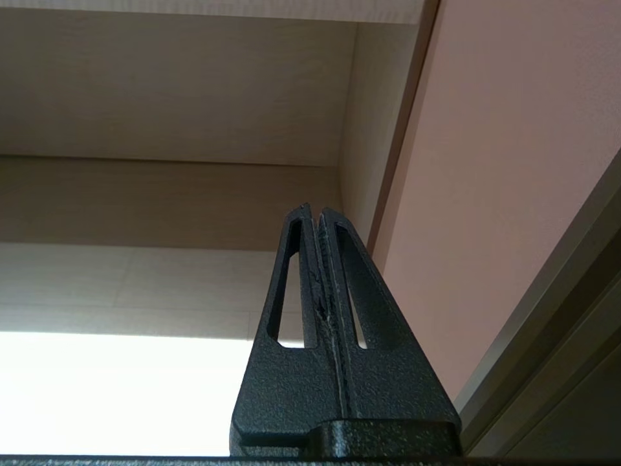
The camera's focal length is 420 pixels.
Q: Okay, the point at <185, 182> versus the point at <5, 408>: which one's closer to the camera?
1: the point at <185, 182>
2: the point at <5, 408>
A: 2
Q: Looking at this photo, what's the depth of the point at <202, 417>?
1: 76cm
2: 52cm
A: 1
Q: please estimate depth for the point at <557, 343>
1: 48cm
2: 32cm
A: 2
Q: how far away is the point at <376, 219> from the camera in this shot
1: 82cm
2: 155cm
A: 1
Q: What is the depth value of the point at <10, 103>?
1: 243cm
2: 116cm
A: 2
Q: From the point at <10, 103>, how far is the point at <557, 343>?
1: 505cm
2: 268cm
3: 949cm
4: 143cm
A: 4
Q: Compute the depth of the point at <132, 237> in camera coordinates.
1: 67cm
2: 107cm
A: 2
